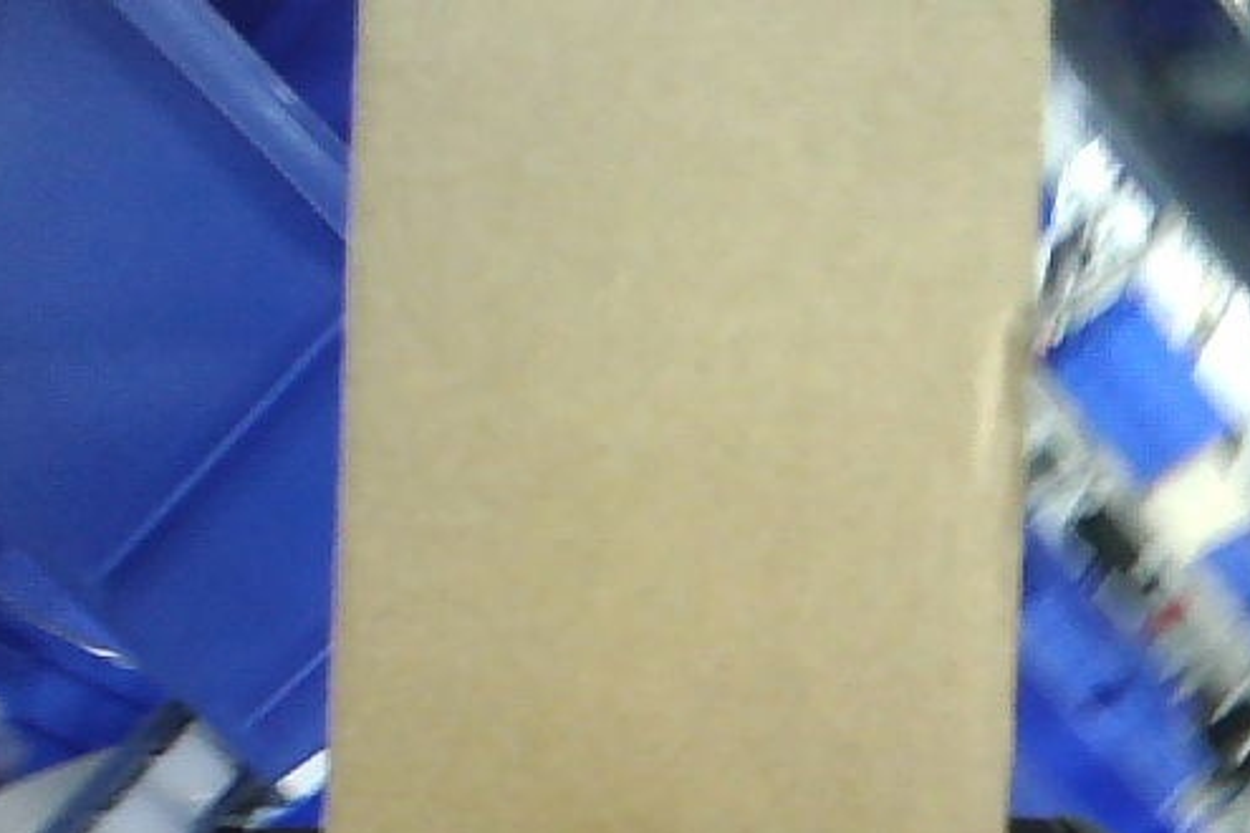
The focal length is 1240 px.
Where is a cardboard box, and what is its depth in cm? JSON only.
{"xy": [672, 581], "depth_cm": 8.8}
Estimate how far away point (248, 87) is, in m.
0.359
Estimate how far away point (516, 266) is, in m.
0.090
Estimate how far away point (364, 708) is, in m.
0.090
